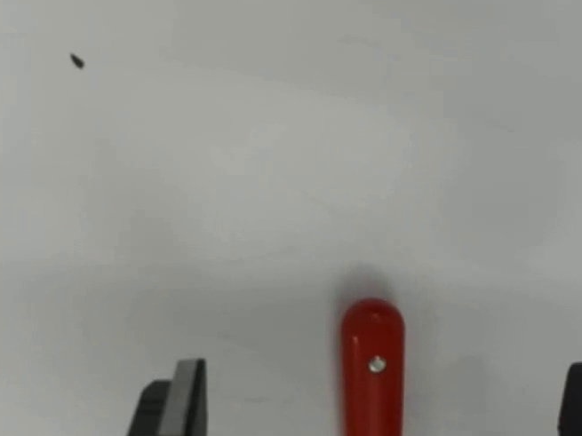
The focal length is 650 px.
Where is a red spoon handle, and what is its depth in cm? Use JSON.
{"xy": [372, 332], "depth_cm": 17.8}
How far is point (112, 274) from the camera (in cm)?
17.5
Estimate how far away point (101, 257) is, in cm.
17.3
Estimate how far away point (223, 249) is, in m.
0.175
